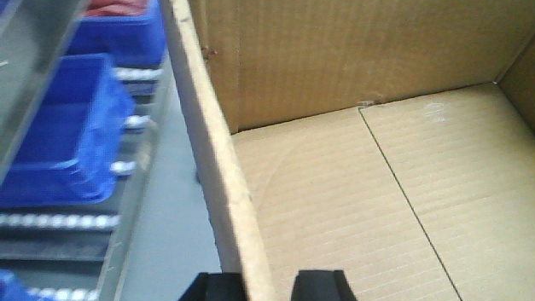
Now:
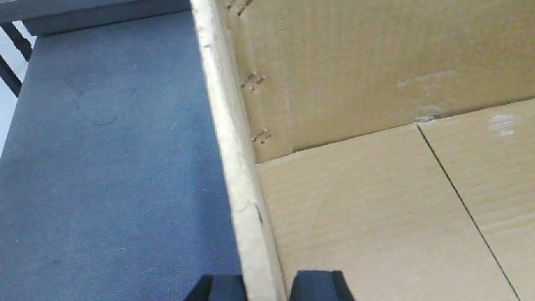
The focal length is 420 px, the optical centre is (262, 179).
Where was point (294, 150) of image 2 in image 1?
[240, 130]
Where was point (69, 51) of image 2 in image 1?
out of view
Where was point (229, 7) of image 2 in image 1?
out of view
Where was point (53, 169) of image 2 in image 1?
out of view
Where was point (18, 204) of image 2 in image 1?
out of view
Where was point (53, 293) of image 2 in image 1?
out of view
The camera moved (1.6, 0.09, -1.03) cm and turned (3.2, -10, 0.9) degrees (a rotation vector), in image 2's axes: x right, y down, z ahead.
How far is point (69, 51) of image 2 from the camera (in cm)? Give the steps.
Match in image 1: out of view, so can't triangulate
Estimated depth ≈ 75.4 cm
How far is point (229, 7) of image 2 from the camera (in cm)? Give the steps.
Match in image 1: out of view, so can't triangulate
Estimated depth ≈ 21.8 cm
